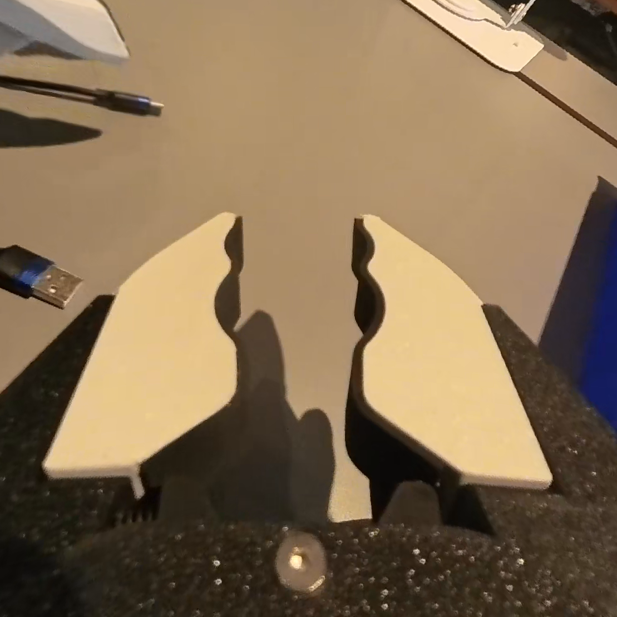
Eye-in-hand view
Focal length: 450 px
Question: nearer the camera? point column 144, row 228 or point column 578, row 128
Answer: Point column 144, row 228

Question: How far is point column 253, row 130 from where the picture was taken?
Answer: 24.9 centimetres

Question: From where this photo was taken, how far away is point column 227, row 262?
Answer: 10.0 centimetres

